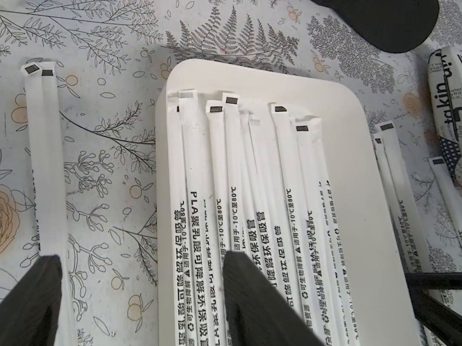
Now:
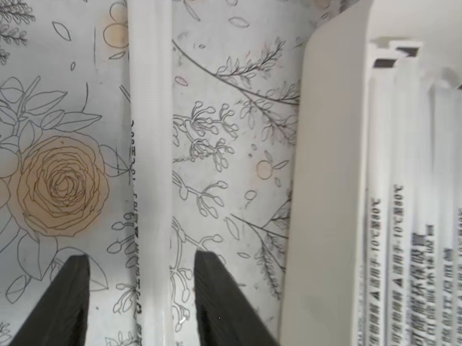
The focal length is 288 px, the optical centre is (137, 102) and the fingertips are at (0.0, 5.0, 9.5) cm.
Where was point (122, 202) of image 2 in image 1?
[30, 228]
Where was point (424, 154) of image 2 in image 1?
[241, 165]
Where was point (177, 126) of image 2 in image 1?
[68, 170]
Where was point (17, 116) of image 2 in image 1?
out of view
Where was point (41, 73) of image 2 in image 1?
out of view
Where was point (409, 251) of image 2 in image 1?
[246, 232]
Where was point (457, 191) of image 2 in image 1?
[275, 186]
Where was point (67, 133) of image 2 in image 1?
out of view
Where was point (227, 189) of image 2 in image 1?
[108, 209]
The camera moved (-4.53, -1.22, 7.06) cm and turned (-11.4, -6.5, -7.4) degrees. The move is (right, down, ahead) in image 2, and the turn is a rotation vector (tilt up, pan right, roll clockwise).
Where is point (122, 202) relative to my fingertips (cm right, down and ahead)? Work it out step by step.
In image 1: (30, 228)
Lens distortion: small
Without the rotation = (30, 228) rotated by (11.4, 6.5, 7.4) degrees = (61, 150)
Disparity in x = 61 − 122 = -61 px
Pixels from centre = 61 − 137 = -76 px
Depth = (focal length × move right − pixels from centre × move ahead) ÷ disparity = (288 × (-4.53) − (-76) × 7.06) ÷ (-61) = (-1304.64 − (-536.56)) ÷ (-61) = -768.08 ÷ (-61) = 12.6 cm
Right of the camera ≈ -0.7 cm
Down from the camera ≈ 4.1 cm
From the fingertips = (right, down, depth) − fingertips = (-0.7, 4.1, 12.6) − (0.0, 5.0, 9.5) = (-0.7, -0.9, 3.1) cm
Is that point where the fingertips would close? no
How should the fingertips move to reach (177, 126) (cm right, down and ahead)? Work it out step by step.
In image 1: (68, 170)
Lens distortion: small
Without the rotation = (68, 170) rotated by (11.4, 6.5, 7.4) degrees = (99, 104)
Disparity in x = 99 − 177 = -78 px
Pixels from centre = 99 − 137 = -38 px
Depth = (focal length × move right − pixels from centre × move ahead) ÷ disparity = (288 × (-4.53) − (-38) × 7.06) ÷ (-78) = (-1304.64 − (-268.28)) ÷ (-78) = -1036.36 ÷ (-78) = 13.3 cm
Right of the camera = (x − centre x) × depth ÷ focal length = (177 − 137) × 13.3 ÷ 288 = 1.8 cm
Down from the camera = (y − centre y) × depth ÷ focal length = (126 − 102) × 13.3 ÷ 288 = 1.1 cm
From the fingertips = (right, down, depth) − fingertips = (1.8, 1.1, 13.3) − (0.0, 5.0, 9.5) = (1.8, -3.9, 3.8) cm
Is that point where the fingertips would close? no
